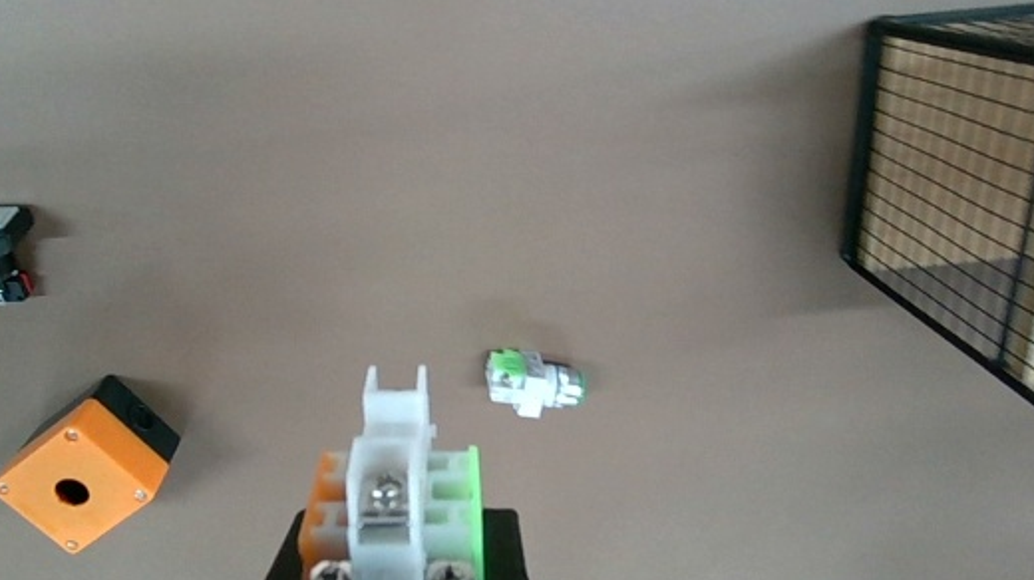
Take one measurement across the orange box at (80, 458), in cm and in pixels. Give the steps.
Real size ≈ 7.8 cm
Opposite edges: (48, 426), (135, 513)
Apparent size = sqrt((135 - 48)^2 + (513 - 426)^2) = 123 px
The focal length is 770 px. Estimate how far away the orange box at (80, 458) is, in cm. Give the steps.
Distance from the camera = focal length * real size / apparent size = 770 * 7.8 / 123 = 48.8 cm
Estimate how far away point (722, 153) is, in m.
0.483
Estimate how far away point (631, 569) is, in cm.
61.4
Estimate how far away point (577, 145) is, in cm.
47.8
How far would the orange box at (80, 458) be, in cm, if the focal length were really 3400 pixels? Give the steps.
Distance from the camera = focal length * real size / apparent size = 3400 * 7.8 / 123 = 215.6 cm
